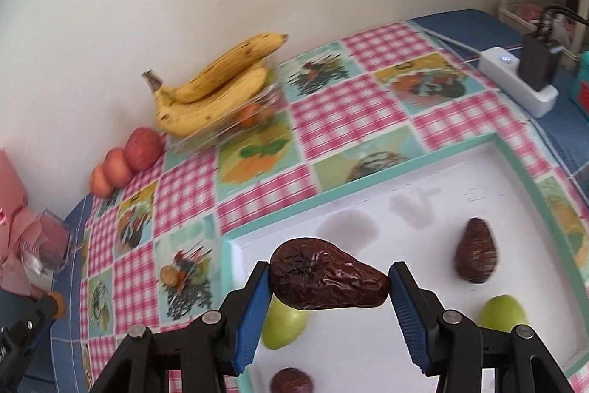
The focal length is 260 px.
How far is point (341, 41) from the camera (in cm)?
39.5
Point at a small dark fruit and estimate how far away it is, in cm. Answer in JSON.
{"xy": [291, 388], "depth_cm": 15.8}
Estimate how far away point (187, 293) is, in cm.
25.8
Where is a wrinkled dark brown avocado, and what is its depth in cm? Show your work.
Location: (327, 286)
Endpoints: (268, 274), (384, 274)
Span in the image = 384 - 268 = 116 px
Actual span ≈ 5.1 cm
Distance = focal length × actual span / span in the image = 260 × 5.1 / 116 = 11.4 cm
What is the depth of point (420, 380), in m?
0.160
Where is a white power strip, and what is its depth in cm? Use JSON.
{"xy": [519, 80], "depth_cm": 23.2}
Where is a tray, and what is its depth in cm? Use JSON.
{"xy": [514, 227], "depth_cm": 19.2}
